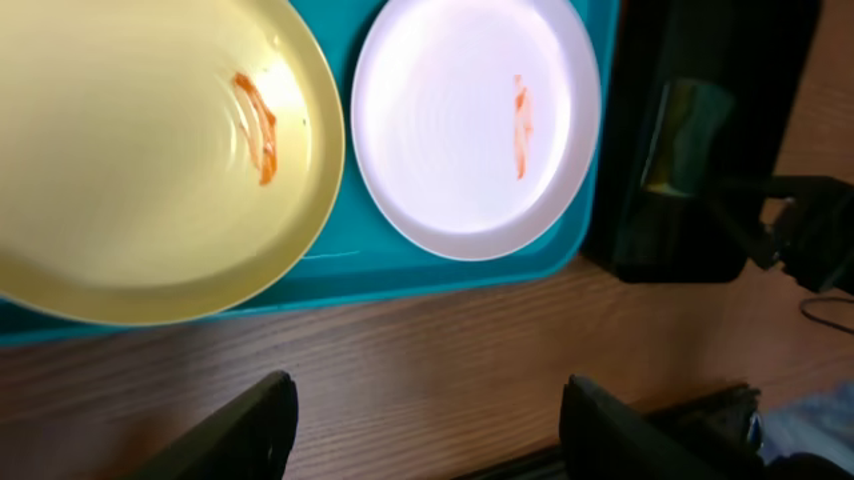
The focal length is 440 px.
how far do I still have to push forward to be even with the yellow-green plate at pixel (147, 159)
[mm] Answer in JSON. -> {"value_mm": 142}
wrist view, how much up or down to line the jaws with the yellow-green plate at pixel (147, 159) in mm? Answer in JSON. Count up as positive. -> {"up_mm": 14}
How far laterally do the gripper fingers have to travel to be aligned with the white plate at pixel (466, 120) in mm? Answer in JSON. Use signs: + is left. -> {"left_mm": -25}
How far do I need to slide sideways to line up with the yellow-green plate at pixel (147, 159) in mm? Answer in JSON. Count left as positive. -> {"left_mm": 142}
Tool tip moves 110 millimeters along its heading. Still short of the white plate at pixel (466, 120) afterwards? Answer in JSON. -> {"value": true}
